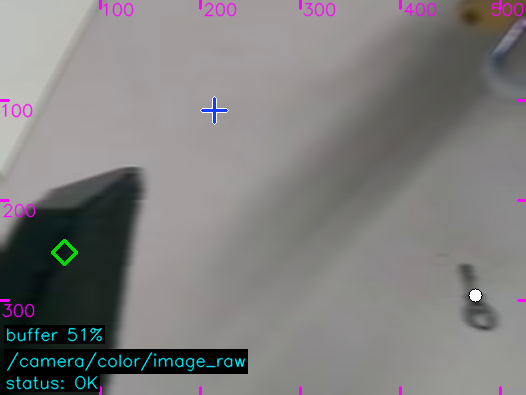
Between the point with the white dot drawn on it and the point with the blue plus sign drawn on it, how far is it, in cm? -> 13.9 cm
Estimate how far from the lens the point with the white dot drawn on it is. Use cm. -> 25.4 cm
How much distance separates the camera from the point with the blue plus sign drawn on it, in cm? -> 30.2 cm
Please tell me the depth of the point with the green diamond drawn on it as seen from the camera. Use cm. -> 7.3 cm
